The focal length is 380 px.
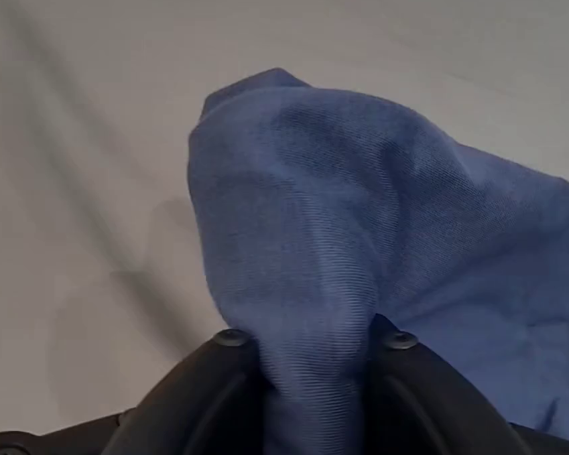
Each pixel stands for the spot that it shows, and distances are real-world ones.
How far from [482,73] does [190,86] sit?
22.0 cm

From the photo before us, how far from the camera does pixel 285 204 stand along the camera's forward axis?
0.107 metres

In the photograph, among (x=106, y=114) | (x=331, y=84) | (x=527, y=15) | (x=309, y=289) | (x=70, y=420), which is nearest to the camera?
(x=309, y=289)

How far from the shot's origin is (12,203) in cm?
19.0

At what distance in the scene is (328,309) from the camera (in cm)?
9.8

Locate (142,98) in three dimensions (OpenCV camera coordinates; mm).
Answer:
(-90, -77, 218)

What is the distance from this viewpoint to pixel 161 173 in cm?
20.6

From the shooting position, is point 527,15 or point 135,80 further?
point 527,15

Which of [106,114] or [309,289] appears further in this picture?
[106,114]

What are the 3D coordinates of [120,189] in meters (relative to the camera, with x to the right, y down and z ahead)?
(-0.091, -0.018, 0.200)

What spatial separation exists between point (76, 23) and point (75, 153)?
114 mm

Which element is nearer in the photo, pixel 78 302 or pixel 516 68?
pixel 78 302

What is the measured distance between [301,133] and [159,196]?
120 mm

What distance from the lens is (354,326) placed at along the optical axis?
0.321ft

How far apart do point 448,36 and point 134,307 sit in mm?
296

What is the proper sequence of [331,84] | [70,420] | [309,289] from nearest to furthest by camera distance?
[309,289], [70,420], [331,84]

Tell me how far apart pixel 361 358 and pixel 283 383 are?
0.021 m

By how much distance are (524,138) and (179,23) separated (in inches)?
10.58

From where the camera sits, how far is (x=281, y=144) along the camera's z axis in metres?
0.109

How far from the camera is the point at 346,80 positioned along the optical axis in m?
0.237

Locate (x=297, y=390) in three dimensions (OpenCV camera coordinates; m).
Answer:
(0.002, 0.042, 0.093)

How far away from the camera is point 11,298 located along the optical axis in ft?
0.583

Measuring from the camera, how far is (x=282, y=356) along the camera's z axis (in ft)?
0.315
